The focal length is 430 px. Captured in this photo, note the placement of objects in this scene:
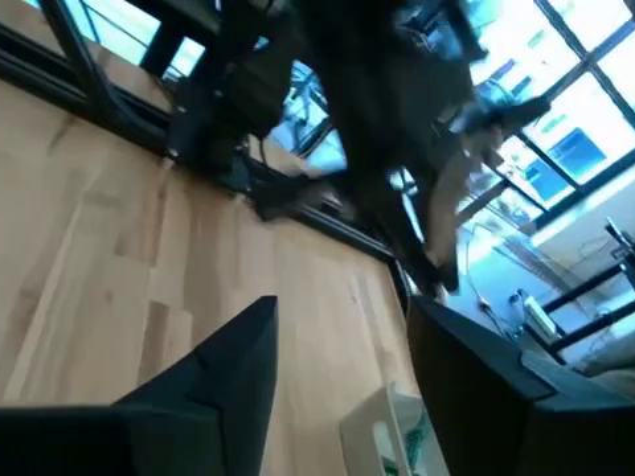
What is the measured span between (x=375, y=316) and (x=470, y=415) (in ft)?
1.90

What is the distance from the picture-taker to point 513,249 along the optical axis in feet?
14.48

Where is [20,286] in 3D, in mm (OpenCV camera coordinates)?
(-238, 39, 335)

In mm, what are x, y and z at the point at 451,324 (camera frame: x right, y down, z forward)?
(27, 17, 86)

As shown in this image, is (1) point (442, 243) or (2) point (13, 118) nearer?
(1) point (442, 243)

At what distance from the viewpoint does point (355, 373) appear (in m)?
0.53

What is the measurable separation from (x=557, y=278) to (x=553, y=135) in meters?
1.47

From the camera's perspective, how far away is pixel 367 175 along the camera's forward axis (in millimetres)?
249

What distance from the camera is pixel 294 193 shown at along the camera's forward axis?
0.800ft

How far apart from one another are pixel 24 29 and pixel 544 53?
4132 mm

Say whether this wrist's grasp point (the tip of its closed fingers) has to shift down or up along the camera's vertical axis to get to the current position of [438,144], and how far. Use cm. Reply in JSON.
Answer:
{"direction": "up", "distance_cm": 7.4}

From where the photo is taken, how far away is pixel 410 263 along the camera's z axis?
258 mm

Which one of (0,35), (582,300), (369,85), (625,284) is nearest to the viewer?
(369,85)

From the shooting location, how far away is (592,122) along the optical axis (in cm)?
399.5

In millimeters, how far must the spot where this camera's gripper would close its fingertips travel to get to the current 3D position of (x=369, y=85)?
172

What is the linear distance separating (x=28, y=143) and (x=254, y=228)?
0.903ft

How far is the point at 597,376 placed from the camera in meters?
2.46

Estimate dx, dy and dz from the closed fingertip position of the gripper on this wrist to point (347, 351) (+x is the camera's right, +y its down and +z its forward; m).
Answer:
(0.030, 0.127, 0.442)

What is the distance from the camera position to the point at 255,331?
8.2 cm

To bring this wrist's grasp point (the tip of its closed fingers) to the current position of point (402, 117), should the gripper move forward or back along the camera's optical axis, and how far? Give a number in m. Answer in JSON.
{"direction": "forward", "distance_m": 0.136}

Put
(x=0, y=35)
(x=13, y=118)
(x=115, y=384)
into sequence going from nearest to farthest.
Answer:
(x=115, y=384) < (x=13, y=118) < (x=0, y=35)

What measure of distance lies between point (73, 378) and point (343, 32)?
31.1cm

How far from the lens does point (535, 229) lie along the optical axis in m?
4.54

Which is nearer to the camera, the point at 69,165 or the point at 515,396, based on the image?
the point at 515,396

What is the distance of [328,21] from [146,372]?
306 mm

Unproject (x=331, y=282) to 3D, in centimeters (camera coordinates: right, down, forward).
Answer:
(2.0, 6.4, 62.2)

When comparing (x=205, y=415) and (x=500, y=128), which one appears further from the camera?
(x=500, y=128)
